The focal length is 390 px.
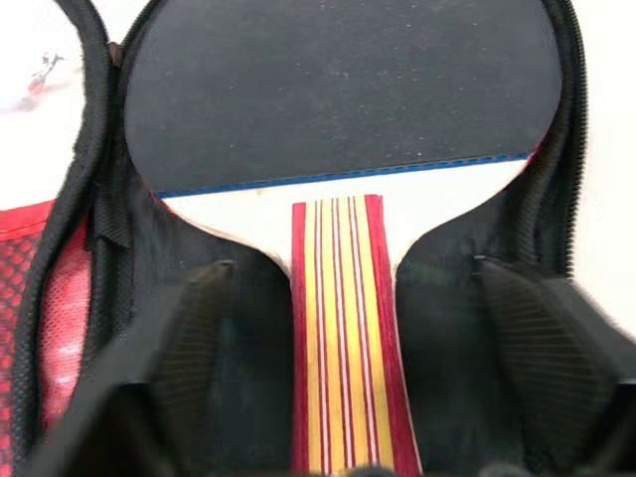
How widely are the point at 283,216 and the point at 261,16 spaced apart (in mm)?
96

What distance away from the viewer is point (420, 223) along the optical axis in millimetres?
109

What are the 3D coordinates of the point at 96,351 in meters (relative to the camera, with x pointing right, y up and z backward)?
(-0.063, -0.033, -0.113)

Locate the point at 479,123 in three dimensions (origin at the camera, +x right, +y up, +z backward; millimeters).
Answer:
(51, 35, -119)

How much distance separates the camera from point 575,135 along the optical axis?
132 millimetres

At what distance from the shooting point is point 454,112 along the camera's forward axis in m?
0.122

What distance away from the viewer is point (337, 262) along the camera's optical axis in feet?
0.343

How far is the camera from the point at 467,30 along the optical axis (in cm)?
13.1

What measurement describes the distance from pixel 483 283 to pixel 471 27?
3.47 inches

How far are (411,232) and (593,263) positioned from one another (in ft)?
0.186

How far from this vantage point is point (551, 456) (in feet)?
0.251

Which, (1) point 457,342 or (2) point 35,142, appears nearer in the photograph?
(1) point 457,342

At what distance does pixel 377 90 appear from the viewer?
129mm

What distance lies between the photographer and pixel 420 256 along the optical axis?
10.7 centimetres

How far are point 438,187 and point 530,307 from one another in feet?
0.146

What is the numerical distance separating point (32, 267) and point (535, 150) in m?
0.157

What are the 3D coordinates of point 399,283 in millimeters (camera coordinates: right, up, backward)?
(24, -12, -107)

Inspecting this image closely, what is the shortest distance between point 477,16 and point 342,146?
0.067m

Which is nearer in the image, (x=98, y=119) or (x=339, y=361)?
(x=339, y=361)

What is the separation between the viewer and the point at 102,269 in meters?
0.124
